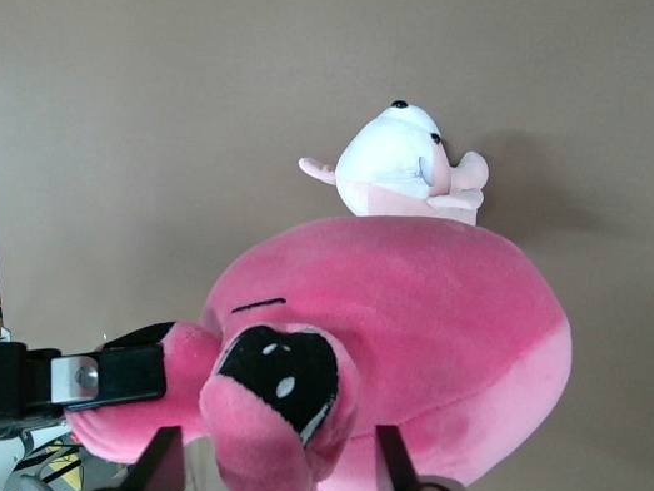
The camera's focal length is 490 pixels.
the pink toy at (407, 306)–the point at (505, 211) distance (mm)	381
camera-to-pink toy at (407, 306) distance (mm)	192
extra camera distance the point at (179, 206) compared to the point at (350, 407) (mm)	686
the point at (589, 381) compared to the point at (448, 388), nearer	point at (448, 388)
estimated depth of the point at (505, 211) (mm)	531
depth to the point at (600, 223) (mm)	481
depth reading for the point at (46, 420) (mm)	215
